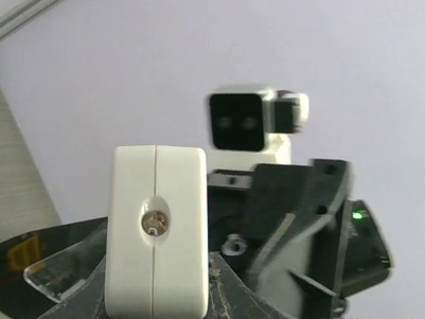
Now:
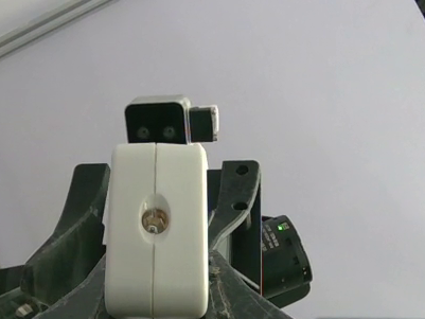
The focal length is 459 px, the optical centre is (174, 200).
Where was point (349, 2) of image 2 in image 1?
out of view
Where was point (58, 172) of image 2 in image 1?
[111, 124]
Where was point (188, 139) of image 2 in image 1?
moved
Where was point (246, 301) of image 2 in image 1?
on the gripper
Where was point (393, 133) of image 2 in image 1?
out of view
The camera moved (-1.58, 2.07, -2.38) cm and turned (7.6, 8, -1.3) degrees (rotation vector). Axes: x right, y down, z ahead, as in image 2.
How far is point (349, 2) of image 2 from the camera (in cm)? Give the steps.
In image 1: out of view, so can't triangulate
Depth by eye ~ 86.7 cm
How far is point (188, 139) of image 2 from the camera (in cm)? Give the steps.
In image 1: it moved, so can't triangulate
Depth by eye ~ 31.3 cm
